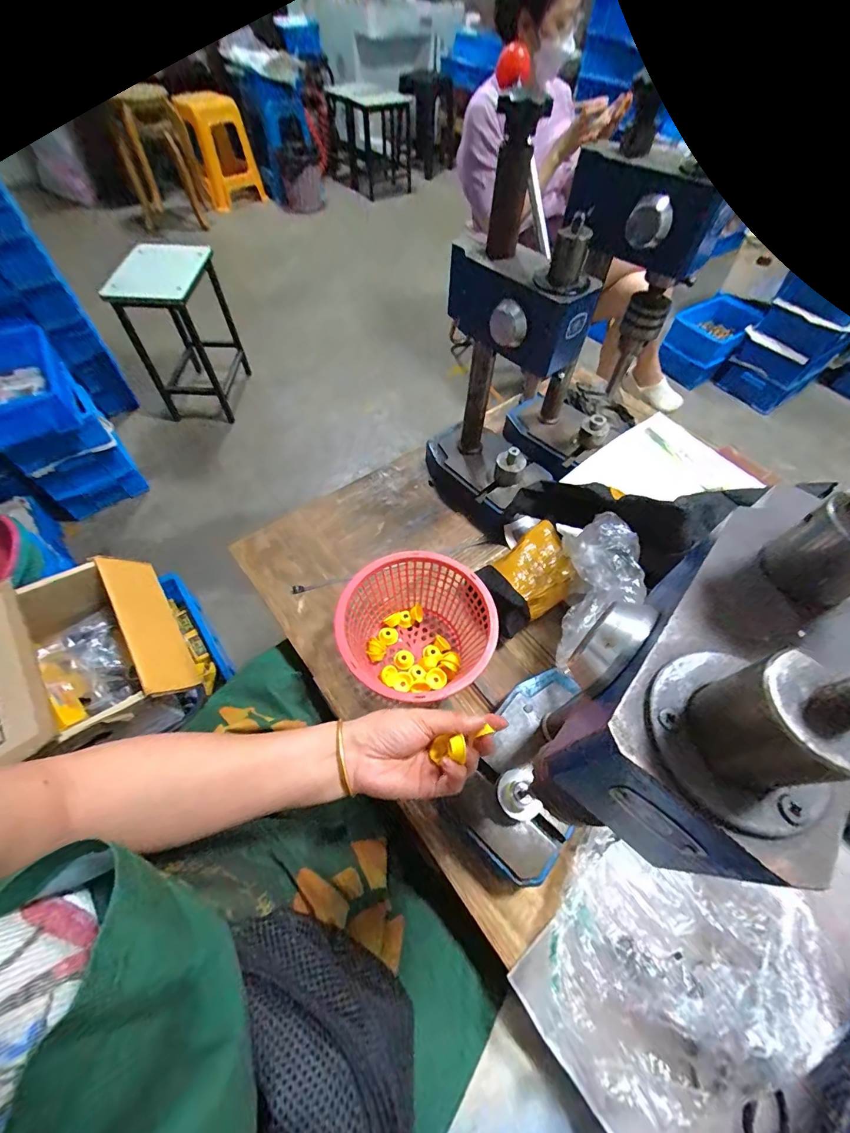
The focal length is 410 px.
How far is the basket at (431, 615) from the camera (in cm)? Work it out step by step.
Edge pixels: (333, 628), (499, 628)
Actual size ≈ 19.9 cm
Size in pixels = 499 - 333 = 166 px
Depth = focal length × actual size / size in pixels = 410 × 19.9 / 166 = 49.2 cm
